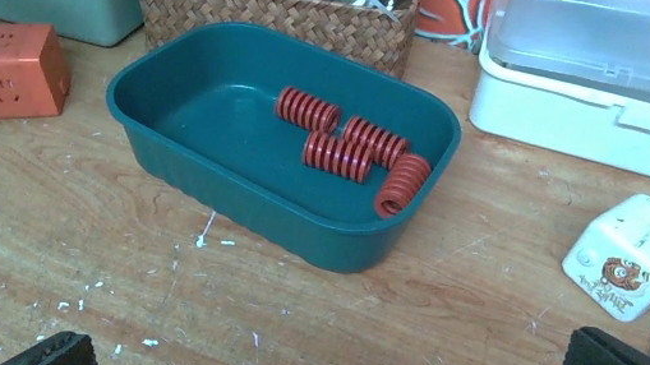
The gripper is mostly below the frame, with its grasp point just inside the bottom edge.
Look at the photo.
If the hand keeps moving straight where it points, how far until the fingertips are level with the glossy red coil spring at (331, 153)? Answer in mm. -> around 284 mm
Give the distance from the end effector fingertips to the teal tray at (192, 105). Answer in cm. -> around 38.0 cm
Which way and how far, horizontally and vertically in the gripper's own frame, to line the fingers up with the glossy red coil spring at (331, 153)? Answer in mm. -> 2 mm to the left / 81 mm down
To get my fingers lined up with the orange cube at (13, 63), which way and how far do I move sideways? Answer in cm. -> 25.0 cm to the left
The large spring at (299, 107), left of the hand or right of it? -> left
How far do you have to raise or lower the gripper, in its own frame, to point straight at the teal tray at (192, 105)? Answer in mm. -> 65 mm down
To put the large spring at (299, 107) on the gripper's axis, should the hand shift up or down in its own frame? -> down
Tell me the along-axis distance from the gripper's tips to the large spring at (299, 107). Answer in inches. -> around 13.3 in
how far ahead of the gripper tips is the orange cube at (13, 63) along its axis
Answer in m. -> around 0.309 m
